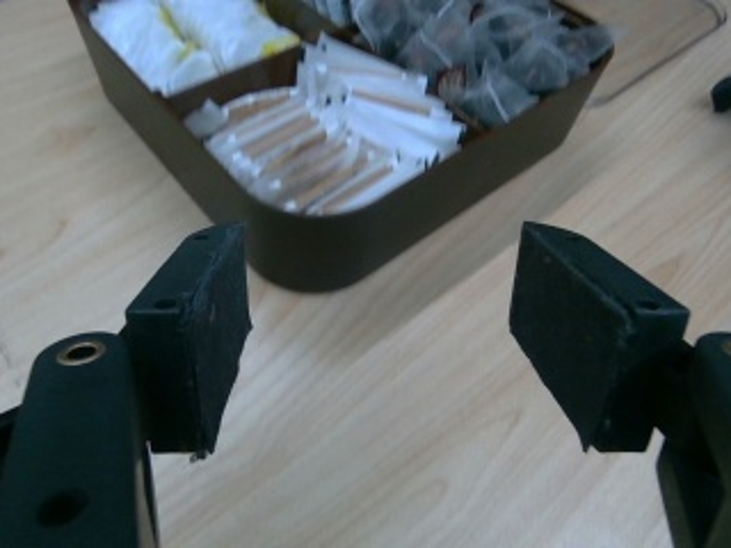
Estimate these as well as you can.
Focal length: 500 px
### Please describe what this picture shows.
The picture shows two black gripper fingers held apart above a wood-grain surface, with a dark divided container holding paper-wrapped sticks and other small packets behind them.

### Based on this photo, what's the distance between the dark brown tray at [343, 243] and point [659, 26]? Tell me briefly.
Roughly 39.8 centimeters.

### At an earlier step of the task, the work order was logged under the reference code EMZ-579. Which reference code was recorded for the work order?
EMZ-579

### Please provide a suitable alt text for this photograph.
An open black gripper faces a dark compartmented tray of small packets on a light wooden surface.

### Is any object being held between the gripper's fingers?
No, the space between the fingers is empty.

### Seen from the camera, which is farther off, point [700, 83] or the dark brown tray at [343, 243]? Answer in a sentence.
I'd go with point [700, 83].

